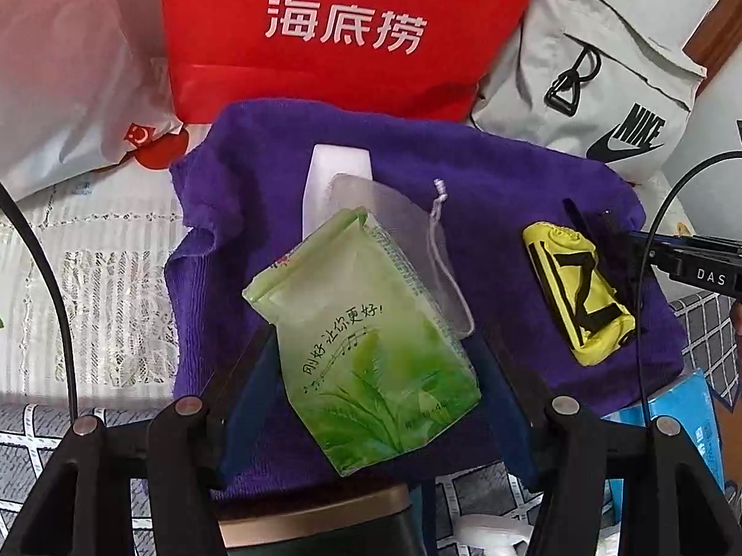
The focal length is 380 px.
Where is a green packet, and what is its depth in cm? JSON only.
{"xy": [377, 372], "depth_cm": 10.2}
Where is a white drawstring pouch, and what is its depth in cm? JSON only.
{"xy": [580, 83], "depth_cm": 25.8}
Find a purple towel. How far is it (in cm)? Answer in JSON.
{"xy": [238, 185], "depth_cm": 19.7}
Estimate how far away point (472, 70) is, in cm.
24.0
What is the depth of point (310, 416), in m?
0.102
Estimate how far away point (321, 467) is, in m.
0.117
